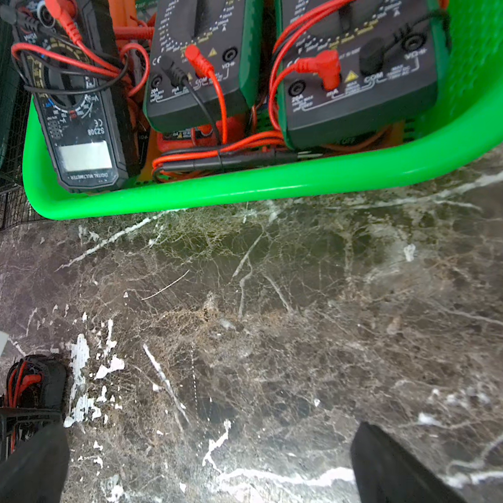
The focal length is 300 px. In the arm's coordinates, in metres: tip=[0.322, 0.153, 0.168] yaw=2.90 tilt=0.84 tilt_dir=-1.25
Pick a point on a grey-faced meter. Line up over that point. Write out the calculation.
Grey-faced meter: pixel (364, 100)
Where the gripper would land: (317, 387)
Gap right in the image ≈ 0.051 m
Gap up in the image ≈ 0.140 m
Image right, in the arm's axes = (cos(yaw), sin(yaw)) = (cos(2.90), sin(2.90)) = (-0.971, 0.239)
Image up, in the arm's axes = (-sin(yaw), cos(yaw)) = (-0.239, -0.971)
Move = gap right · image right + gap up · image up = 0.051 · (-0.971, 0.239) + 0.140 · (-0.239, -0.971) = (-0.083, -0.124) m
Goal = tip + move = (0.322, 0.153) + (-0.083, -0.124) = (0.239, 0.029) m
Length of the move = √((-0.083)² + (-0.124)²) = 0.149 m
Lined up before the move (within 0.02 m)? 0.149 ≥ 0.02, so no
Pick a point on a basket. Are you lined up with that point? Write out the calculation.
Basket: pixel (246, 190)
Where the gripper would land: (317, 387)
Gap right in the image ≈ -0.010 m
Gap up in the image ≈ 0.106 m
Image right, in the arm's axes = (cos(yaw), sin(yaw)) = (cos(2.90), sin(2.90)) = (-0.971, 0.239)
Image up, in the arm's axes = (-sin(yaw), cos(yaw)) = (-0.239, -0.971)
Move = gap right · image right + gap up · image up = -0.010 · (-0.971, 0.239) + 0.106 · (-0.239, -0.971) = (-0.016, -0.105) m
Goal = tip + move = (0.322, 0.153) + (-0.016, -0.105) = (0.306, 0.048) m
Length of the move = √((-0.016)² + (-0.105)²) = 0.106 m
Lined up (within 0.02 m)? 0.106 ≥ 0.02, so no
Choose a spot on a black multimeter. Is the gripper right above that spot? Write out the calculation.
Black multimeter: pixel (79, 116)
Where the gripper would land: (317, 387)
Gap right in the image ≈ -0.124 m
Gap up in the image ≈ 0.174 m
Image right, in the arm's axes = (cos(yaw), sin(yaw)) = (cos(2.90), sin(2.90)) = (-0.971, 0.239)
Image up, in the arm's axes = (-sin(yaw), cos(yaw)) = (-0.239, -0.971)
Move = gap right · image right + gap up · image up = -0.124 · (-0.971, 0.239) + 0.174 · (-0.239, -0.971) = (0.079, -0.199) m
Goal = tip + move = (0.322, 0.153) + (0.079, -0.199) = (0.401, -0.046) m
Length of the move = √(0.079² + (-0.199)²) = 0.214 m
Lined up (within 0.02 m)? 0.214 ≥ 0.02, so no
